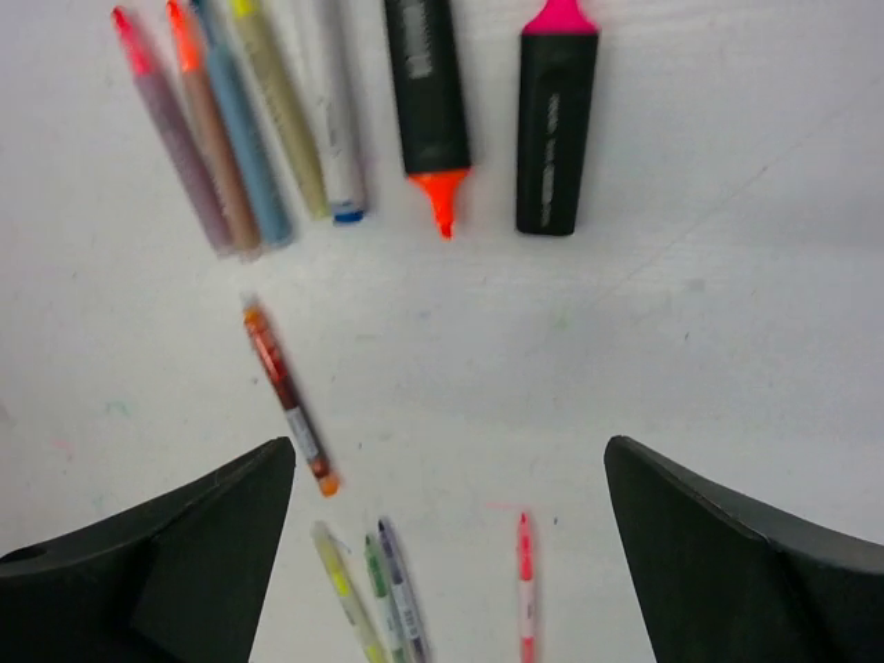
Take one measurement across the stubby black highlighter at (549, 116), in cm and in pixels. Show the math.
Physical span: about 2.5 cm
Edges: (520, 116), (589, 118)
Span in the image = sqrt((589 - 520)^2 + (118 - 116)^2) = 69 px
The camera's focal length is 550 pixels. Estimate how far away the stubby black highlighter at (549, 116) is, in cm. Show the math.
Depth = focal length * physical span / span in the image = 550 * 2.5 / 69 = 19.9 cm
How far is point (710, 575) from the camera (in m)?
0.089
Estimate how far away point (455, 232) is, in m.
0.234
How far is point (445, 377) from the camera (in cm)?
26.6
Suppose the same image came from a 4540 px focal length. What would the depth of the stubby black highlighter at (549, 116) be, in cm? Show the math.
Depth = focal length * physical span / span in the image = 4540 * 2.5 / 69 = 164.5 cm
